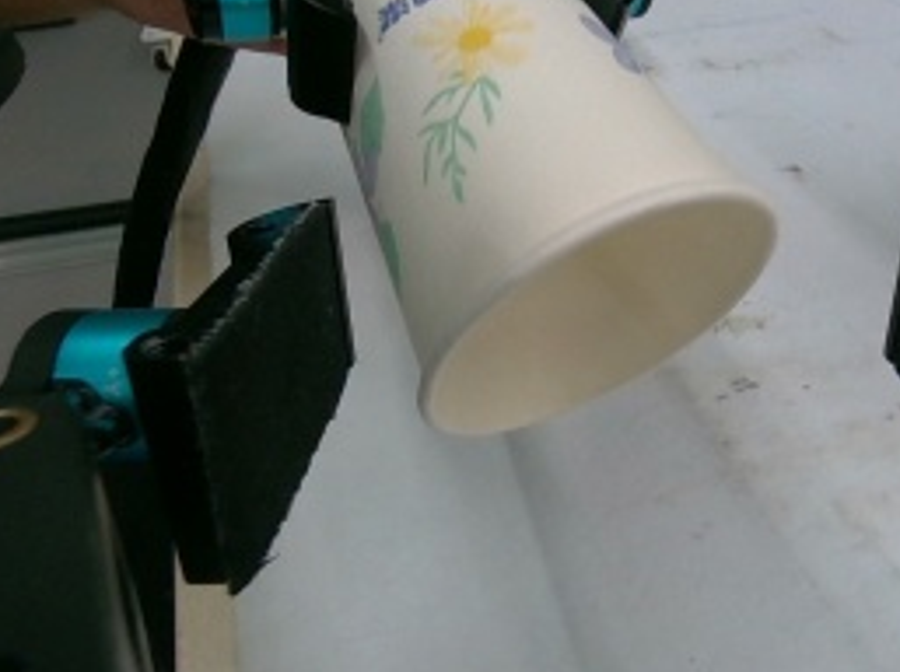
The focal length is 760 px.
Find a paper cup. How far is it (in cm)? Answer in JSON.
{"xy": [579, 232], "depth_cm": 10.4}
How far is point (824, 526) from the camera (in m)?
0.212
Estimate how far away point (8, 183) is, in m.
1.467
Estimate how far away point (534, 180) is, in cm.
11.0
